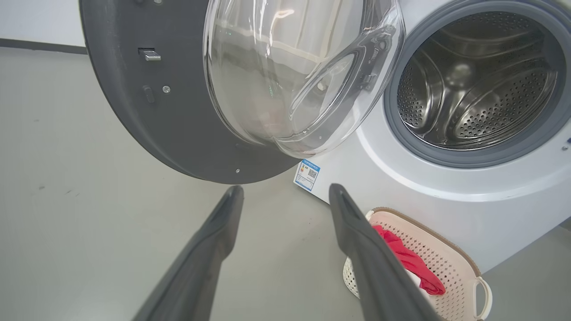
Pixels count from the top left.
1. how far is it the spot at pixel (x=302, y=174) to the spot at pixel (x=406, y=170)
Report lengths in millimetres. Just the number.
294
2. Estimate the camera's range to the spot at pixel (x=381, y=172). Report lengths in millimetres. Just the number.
617
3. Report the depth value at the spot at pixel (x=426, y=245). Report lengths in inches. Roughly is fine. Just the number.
23
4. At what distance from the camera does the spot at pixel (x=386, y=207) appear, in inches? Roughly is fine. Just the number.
24
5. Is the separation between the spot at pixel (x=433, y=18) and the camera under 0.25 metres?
No.
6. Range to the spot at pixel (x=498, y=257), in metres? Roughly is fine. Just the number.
0.49
